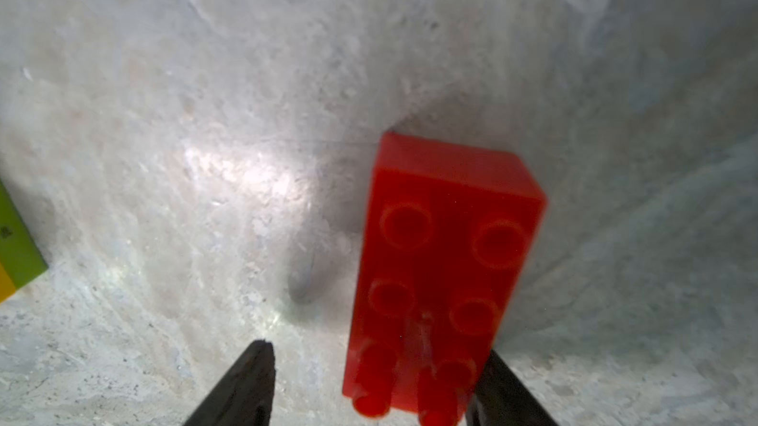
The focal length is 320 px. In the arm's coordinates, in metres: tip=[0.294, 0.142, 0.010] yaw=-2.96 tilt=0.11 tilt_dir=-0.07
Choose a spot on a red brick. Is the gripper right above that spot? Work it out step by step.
Red brick: at (446, 267)
Spot straight below the gripper: (360, 358)
Gap right in the picture ≈ 0.018 m
Gap up in the picture ≈ 0.042 m
Picture right, in the arm's axes = (cos(yaw), sin(yaw)) = (cos(-2.96), sin(-2.96)) = (-0.984, -0.181)
Picture up, in the arm's axes = (-sin(yaw), cos(yaw)) = (0.181, -0.984)
Move = gap right × picture right + gap up × picture up = 0.018 × (-0.984, -0.181) + 0.042 × (0.181, -0.984) = (-0.010, -0.045) m
Goal = tip + move = (0.294, 0.142) + (-0.010, -0.045) = (0.284, 0.097) m
Length of the move = √((-0.010)² + (-0.045)²) = 0.046 m
Lined up (within 0.02 m)? 0.046 ≥ 0.02, so no
